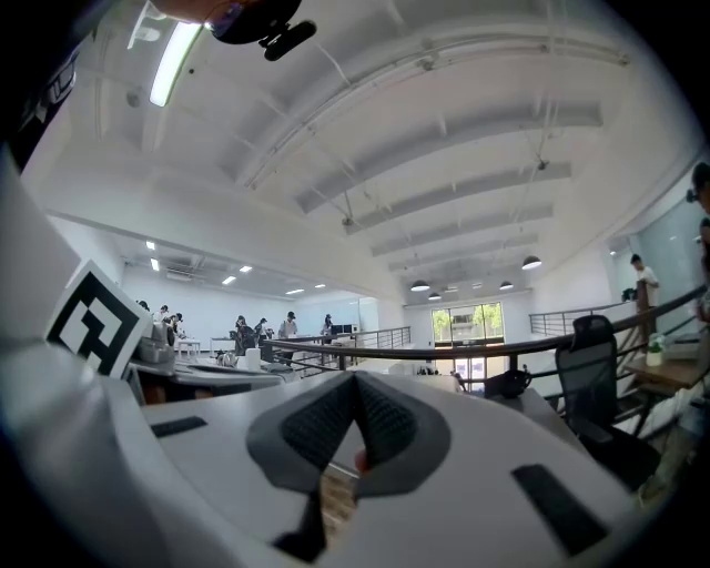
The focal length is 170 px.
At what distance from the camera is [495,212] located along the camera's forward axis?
3397mm

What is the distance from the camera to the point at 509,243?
413.6 cm

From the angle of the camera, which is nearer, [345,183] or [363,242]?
[345,183]

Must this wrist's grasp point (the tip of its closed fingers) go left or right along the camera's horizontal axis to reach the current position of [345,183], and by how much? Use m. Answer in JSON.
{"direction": "left", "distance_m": 0.186}

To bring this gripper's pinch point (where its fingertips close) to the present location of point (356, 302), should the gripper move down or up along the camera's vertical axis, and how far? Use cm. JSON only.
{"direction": "down", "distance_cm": 56.3}

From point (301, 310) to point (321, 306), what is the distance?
3.048ft

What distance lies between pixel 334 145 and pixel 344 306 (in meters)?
5.065

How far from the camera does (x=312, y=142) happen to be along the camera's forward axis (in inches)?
74.34

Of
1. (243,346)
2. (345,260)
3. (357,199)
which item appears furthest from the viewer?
(345,260)

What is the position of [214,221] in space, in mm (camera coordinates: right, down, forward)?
(-2115, -961, 1955)

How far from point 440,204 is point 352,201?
6.288ft

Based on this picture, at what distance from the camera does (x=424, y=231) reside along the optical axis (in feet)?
14.929

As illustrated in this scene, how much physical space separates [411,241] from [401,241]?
0.318 meters

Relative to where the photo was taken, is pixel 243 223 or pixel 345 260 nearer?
pixel 243 223

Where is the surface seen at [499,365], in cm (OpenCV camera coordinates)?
(623.6, 348.5, 554.8)

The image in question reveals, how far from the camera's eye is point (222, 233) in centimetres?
205.3

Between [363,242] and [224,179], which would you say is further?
[363,242]

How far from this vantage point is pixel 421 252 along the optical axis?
5.408m

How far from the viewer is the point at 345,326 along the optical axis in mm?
5119

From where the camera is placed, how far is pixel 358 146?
206.2 centimetres

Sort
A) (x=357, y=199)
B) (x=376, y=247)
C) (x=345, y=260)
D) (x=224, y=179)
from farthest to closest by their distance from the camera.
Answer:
(x=376, y=247) > (x=345, y=260) > (x=357, y=199) > (x=224, y=179)

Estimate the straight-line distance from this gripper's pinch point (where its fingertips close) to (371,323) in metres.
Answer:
5.973

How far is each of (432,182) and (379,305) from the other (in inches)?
169.86

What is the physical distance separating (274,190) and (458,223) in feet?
14.684

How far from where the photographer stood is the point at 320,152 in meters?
2.075

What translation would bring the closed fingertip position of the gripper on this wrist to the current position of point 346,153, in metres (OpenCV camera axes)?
(-0.146, -2.073, 2.055)

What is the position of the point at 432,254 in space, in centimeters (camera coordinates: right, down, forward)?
(266.4, -110.2, 556.2)
